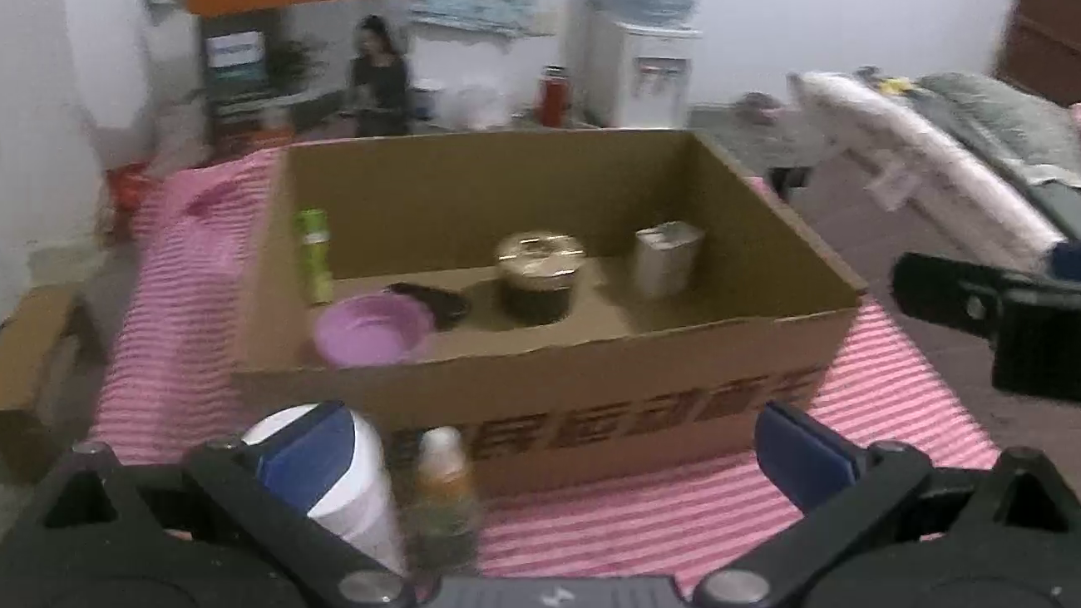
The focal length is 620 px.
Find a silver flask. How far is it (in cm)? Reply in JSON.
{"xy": [664, 258], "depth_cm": 44.9}
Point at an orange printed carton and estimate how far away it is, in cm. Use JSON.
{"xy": [301, 27], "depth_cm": 108.4}
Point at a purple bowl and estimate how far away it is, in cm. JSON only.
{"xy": [376, 331], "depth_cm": 39.8}
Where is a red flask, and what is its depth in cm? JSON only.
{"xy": [552, 94], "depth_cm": 189.5}
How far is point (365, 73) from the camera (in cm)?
120.2
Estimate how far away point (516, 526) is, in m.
0.301
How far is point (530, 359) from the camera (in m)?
0.252
